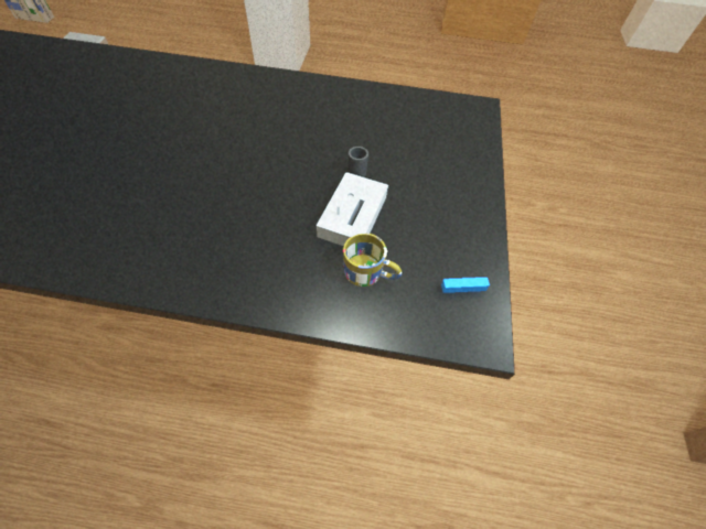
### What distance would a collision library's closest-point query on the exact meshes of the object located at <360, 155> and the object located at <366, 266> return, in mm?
Around 194 millimeters.

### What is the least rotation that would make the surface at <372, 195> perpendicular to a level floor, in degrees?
Around 90 degrees.

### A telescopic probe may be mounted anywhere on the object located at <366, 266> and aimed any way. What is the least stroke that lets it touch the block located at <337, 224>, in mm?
Around 7 millimeters.

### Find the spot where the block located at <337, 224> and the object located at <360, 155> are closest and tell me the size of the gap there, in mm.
Around 24 millimeters.

